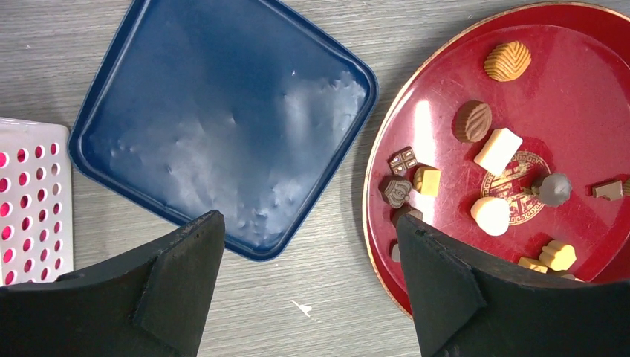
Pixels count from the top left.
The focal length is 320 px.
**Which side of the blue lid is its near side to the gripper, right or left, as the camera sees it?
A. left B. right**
B

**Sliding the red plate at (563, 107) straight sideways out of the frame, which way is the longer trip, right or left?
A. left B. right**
A

